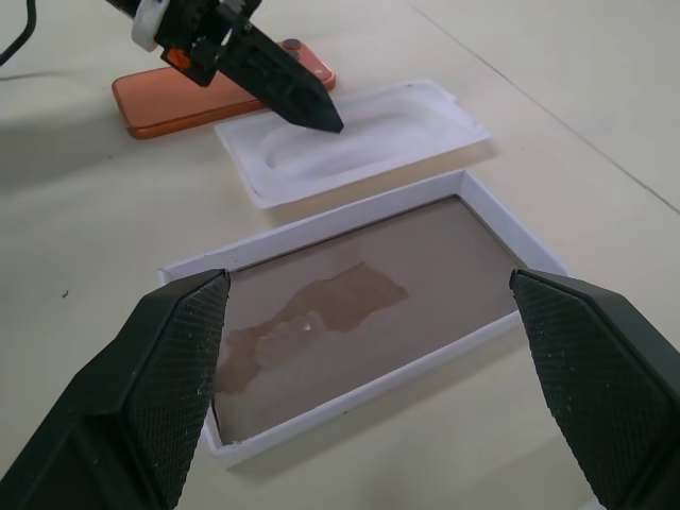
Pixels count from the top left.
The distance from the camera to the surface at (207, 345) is 8.5 centimetres.
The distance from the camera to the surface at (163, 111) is 29.9 centimetres.
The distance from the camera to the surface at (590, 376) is 7.1 centimetres.
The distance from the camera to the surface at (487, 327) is 19.3 centimetres.
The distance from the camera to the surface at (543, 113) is 32.3 centimetres.
